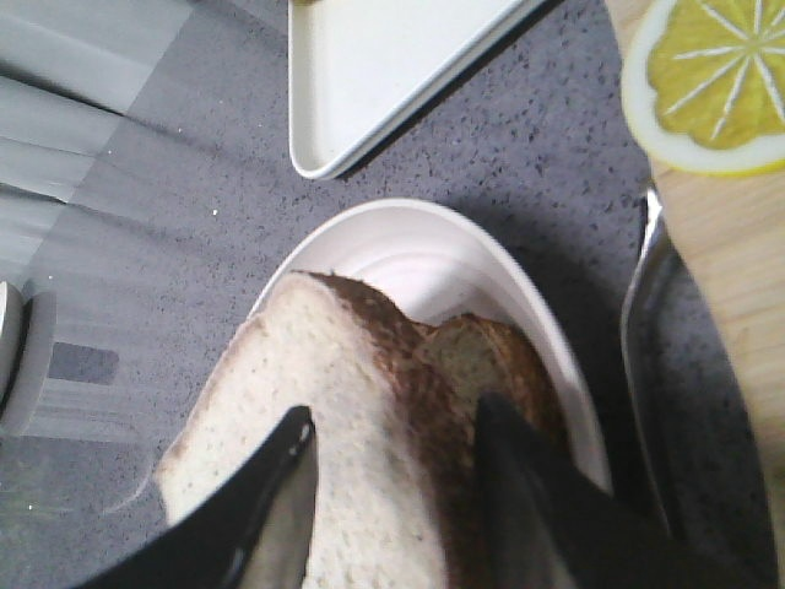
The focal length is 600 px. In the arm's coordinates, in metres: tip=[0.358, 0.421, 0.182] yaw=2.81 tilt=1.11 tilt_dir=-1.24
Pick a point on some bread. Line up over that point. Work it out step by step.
Bread: at (390, 385)
Spot straight below the gripper: (416, 447)
Gap right in the picture ≈ -0.003 m
Gap up in the picture ≈ 0.013 m
Picture right, in the arm's axes = (cos(yaw), sin(yaw)) = (cos(2.81), sin(2.81)) = (-0.946, 0.326)
Picture up, in the arm's axes = (-sin(yaw), cos(yaw)) = (-0.326, -0.946)
Move = gap right × picture right + gap up × picture up = -0.003 × (-0.946, 0.326) + 0.013 × (-0.326, -0.946) = (-0.001, -0.013) m
New position = tip + move = (0.358, 0.421) + (-0.001, -0.013) = (0.357, 0.408) m
Length of the move = √((-0.001)² + (-0.013)²) = 0.013 m
Lined up to begin with (within 0.02 m)? 0.013 < 0.02, so yes
